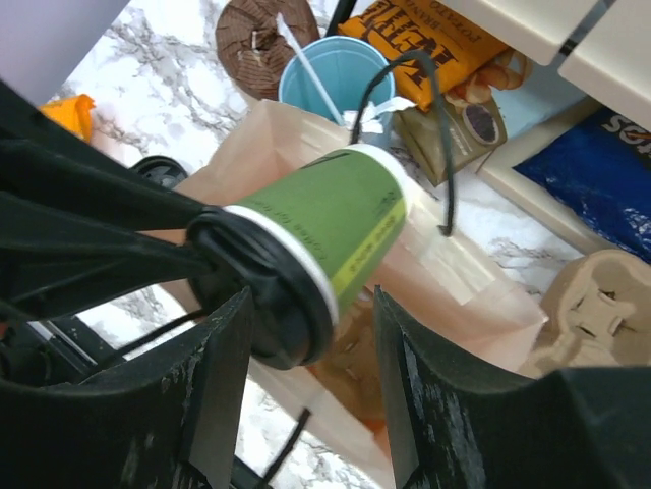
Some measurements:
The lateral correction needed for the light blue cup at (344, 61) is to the right.
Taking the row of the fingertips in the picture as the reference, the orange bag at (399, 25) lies above it.
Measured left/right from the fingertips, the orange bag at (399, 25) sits 9.0 cm right.
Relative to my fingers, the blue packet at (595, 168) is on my right.
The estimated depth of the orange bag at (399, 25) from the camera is 44.9 cm.
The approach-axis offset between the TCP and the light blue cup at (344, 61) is 31.5 cm.
